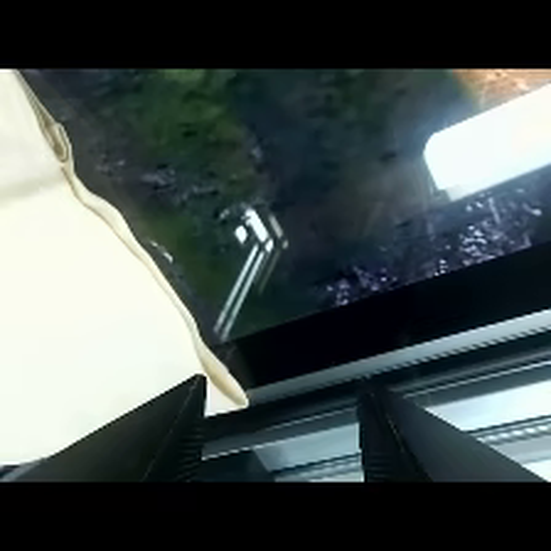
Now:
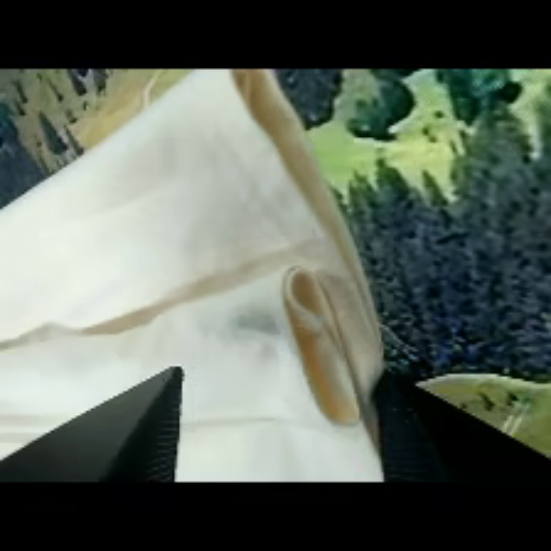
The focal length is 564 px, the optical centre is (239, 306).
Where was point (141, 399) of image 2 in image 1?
on the gripper
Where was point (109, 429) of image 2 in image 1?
on the gripper
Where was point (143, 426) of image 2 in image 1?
on the gripper
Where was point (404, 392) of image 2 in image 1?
on the gripper
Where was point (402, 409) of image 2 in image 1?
on the gripper
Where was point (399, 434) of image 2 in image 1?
on the gripper
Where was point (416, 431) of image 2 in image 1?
on the gripper
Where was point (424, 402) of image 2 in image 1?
on the gripper
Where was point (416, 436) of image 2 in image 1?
on the gripper
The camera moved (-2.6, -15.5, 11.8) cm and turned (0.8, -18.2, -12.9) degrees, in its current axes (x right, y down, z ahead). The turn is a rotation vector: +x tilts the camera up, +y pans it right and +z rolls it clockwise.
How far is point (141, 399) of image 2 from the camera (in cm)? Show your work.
Match in image 1: it moves with the camera, so can't triangulate
Depth ~ 14.4 cm
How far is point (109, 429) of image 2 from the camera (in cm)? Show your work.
Match in image 1: it moves with the camera, so can't triangulate
Depth ~ 12.4 cm
